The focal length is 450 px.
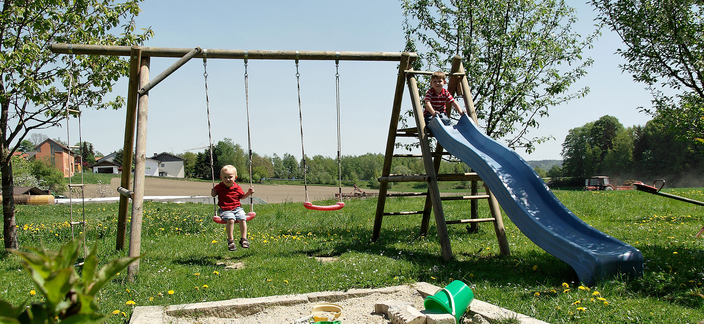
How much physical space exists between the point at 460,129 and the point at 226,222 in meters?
3.85

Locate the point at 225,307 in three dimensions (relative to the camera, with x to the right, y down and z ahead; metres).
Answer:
(-1.16, 1.33, 4.09)

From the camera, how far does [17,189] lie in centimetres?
2258

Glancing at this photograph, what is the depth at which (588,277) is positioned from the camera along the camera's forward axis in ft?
14.7

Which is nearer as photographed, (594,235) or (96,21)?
(594,235)

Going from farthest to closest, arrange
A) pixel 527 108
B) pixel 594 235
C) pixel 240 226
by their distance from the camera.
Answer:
pixel 527 108, pixel 240 226, pixel 594 235

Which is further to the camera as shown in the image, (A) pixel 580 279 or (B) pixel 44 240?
(B) pixel 44 240

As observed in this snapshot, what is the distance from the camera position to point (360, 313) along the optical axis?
4164 millimetres

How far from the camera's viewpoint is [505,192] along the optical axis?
18.0ft

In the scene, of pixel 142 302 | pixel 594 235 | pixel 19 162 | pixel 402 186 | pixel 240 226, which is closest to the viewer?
pixel 142 302

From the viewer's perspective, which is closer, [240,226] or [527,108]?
[240,226]

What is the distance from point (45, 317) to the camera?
71 cm

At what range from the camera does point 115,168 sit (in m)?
77.6

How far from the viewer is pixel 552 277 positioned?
491 cm

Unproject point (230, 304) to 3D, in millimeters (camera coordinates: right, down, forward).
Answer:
(-1114, 1307, 4113)

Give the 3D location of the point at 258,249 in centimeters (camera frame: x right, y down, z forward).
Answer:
(-144, 136, 692)

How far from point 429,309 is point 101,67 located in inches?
249

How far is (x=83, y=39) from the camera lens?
6.90 m

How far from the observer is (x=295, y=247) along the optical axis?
23.5 feet

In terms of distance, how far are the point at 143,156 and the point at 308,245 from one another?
114 inches

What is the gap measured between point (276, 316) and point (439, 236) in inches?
107

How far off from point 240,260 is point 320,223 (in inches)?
136

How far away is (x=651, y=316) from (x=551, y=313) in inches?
28.1
